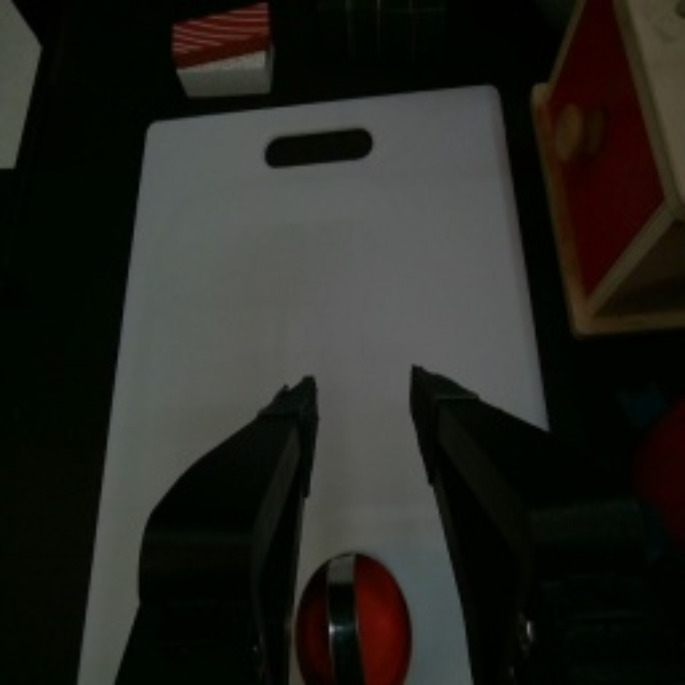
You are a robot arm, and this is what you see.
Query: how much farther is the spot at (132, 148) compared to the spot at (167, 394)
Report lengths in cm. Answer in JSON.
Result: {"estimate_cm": 4.6}
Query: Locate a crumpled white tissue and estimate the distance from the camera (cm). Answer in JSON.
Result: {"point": null, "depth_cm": null}
